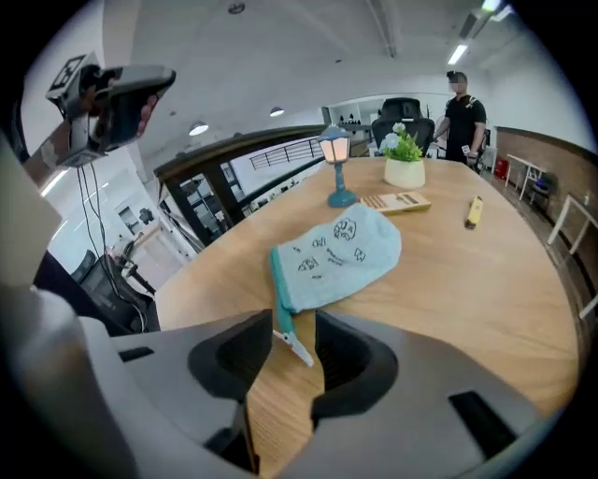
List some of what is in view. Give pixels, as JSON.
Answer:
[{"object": "pouch", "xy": [341, 252]}]

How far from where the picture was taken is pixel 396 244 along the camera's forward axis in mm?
147

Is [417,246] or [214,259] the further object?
[214,259]

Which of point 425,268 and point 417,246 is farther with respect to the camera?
point 417,246

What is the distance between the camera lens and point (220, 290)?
0.719 ft

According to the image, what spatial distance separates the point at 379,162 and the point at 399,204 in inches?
20.80

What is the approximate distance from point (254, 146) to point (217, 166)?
0.182 m

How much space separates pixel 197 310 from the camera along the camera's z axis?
195 mm

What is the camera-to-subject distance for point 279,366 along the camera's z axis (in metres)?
0.114

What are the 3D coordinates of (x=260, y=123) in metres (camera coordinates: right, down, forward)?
(-1.451, -4.678, 4.483)

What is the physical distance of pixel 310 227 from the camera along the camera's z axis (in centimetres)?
29.2

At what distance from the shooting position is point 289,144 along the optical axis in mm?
5221

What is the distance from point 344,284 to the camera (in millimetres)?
158

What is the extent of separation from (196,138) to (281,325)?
6.660 meters

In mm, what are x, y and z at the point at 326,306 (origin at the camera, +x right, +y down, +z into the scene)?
(34, 76, 154)

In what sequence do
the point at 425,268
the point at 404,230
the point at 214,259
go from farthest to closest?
1. the point at 214,259
2. the point at 404,230
3. the point at 425,268

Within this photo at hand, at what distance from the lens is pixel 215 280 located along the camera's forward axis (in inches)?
9.56

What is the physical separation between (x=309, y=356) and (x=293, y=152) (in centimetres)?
656.1
